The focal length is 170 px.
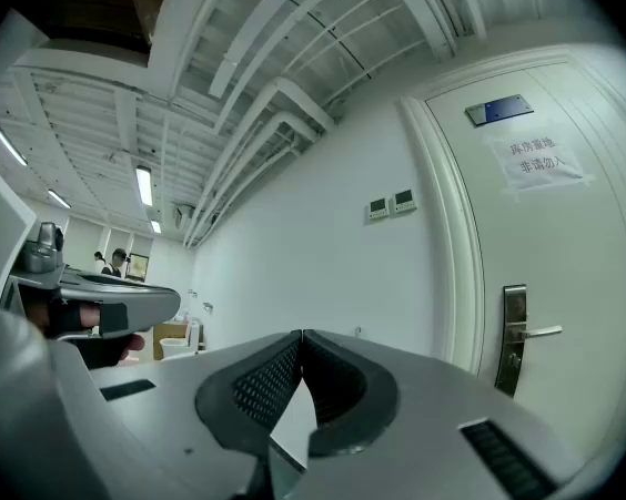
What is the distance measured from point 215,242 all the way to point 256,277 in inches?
78.02

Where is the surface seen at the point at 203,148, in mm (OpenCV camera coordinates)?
(-1323, -1254, 1611)

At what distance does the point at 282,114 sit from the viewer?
100.5 cm

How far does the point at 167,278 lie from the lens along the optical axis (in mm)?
4129

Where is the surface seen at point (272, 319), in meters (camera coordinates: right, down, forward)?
(-0.278, 0.490, 1.102)

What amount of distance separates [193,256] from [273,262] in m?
4.961

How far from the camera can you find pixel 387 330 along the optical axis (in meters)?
0.588

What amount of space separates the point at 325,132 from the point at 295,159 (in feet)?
1.192

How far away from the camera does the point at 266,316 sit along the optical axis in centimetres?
115.5

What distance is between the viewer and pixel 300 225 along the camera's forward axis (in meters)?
1.123

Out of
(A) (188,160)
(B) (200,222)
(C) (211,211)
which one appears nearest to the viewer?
(A) (188,160)

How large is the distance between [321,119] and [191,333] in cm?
317.4

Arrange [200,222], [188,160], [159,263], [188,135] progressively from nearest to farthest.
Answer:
1. [188,135]
2. [188,160]
3. [200,222]
4. [159,263]

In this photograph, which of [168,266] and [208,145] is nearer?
[208,145]

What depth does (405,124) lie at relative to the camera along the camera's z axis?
2.277 ft

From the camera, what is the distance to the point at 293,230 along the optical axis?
1162 mm

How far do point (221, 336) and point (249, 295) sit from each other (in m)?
0.868

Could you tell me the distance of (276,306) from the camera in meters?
1.101

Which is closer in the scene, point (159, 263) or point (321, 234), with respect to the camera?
point (321, 234)

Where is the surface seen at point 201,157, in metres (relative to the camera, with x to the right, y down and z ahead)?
(-1.456, -1.218, 1.763)

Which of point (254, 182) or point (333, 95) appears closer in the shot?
point (333, 95)

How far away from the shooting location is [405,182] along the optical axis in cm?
66.3

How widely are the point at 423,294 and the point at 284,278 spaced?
0.819 meters
